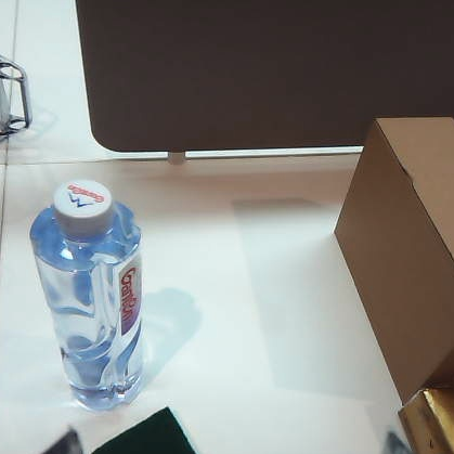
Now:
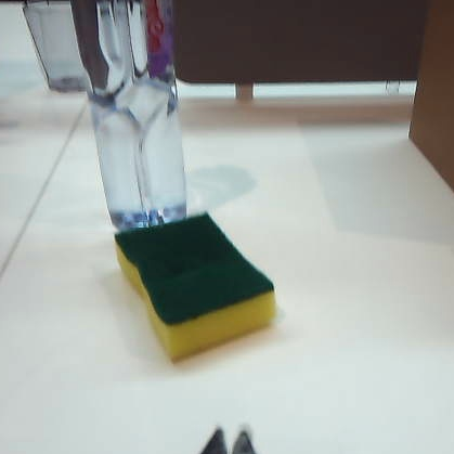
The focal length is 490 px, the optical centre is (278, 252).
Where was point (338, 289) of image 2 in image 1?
out of view
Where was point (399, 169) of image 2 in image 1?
[326, 287]
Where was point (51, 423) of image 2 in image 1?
out of view
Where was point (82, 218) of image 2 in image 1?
[43, 389]
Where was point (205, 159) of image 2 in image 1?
[149, 279]
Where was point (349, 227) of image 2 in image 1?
[285, 380]
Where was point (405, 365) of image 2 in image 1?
out of view
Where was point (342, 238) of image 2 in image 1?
[281, 399]
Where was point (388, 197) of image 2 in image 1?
[317, 333]
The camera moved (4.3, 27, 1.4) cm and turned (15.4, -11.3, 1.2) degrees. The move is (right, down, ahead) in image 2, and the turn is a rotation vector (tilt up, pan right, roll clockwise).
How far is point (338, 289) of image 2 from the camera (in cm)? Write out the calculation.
In image 1: out of view, so can't triangulate
Depth by eye ≈ 34.0 cm
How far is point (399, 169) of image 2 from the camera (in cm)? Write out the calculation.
In image 1: (326, 287)
Lens distortion: small
With the camera's turn undone = (326, 287) rotated by (-15.4, 11.3, -1.2) degrees = (436, 428)
Parallax in y = 428 - 169 = 259 px
Pixels from centre = 428 - 252 = 176 px
Depth = (focal length × move down - pixels from centre × move ahead) / parallax = (490 × 27 - 176 × 1.4) / 259 = (13230 - 246.4) / 259 = 12983.6 / 259 = 50.1 cm
